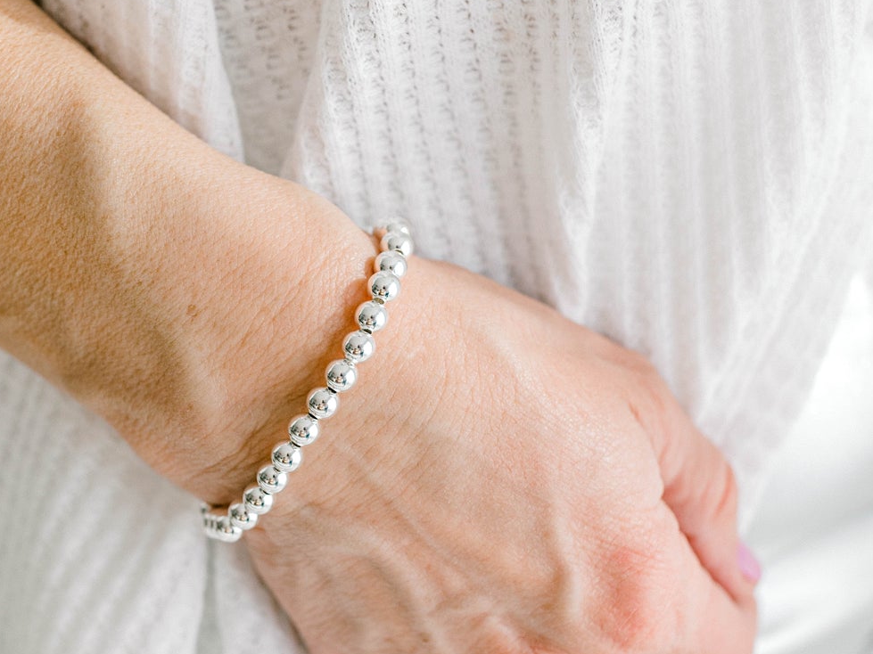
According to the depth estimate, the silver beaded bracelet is 329 millimeters from the camera.
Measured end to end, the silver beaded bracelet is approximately 62 millimeters.
